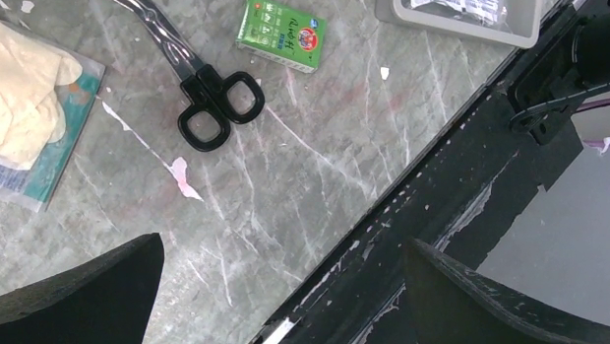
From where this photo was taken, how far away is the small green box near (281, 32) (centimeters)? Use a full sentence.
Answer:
The distance from the camera to the small green box near (281, 32) is 28.1cm.
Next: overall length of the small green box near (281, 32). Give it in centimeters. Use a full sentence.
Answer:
The true length of the small green box near (281, 32), not its pixel size, is 5.9cm.
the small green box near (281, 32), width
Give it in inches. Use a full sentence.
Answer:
The small green box near (281, 32) is roughly 1.4in across.
